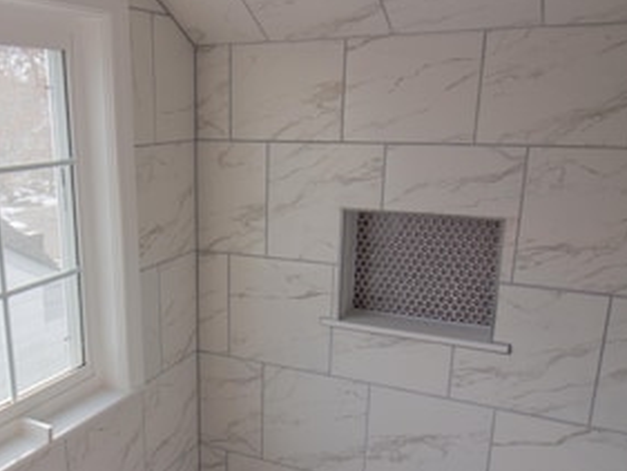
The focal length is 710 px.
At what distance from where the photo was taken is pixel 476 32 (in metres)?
1.86

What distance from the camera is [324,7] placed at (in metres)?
1.87

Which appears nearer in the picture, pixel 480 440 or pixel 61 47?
pixel 61 47

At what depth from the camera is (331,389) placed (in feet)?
7.05

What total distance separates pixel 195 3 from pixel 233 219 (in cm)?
61

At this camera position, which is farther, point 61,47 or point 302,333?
point 302,333

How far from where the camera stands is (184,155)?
2.09m

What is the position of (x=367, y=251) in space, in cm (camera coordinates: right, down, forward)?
(15, 5, 217)

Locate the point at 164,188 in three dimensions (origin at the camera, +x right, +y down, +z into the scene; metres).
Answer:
(-0.43, -0.13, 2.00)

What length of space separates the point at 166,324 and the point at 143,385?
199mm

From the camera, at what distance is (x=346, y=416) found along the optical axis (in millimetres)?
2143

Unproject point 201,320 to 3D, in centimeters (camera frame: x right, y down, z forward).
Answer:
(-36, 27, 225)

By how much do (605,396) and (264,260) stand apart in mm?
965

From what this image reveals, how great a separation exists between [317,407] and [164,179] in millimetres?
830

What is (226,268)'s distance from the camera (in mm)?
2194

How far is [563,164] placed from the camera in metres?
1.84

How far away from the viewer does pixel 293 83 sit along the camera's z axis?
80.2 inches

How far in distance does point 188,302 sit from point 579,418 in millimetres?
1124

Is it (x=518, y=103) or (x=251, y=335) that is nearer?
(x=518, y=103)

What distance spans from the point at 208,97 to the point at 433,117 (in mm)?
643

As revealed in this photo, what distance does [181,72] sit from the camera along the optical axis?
205cm
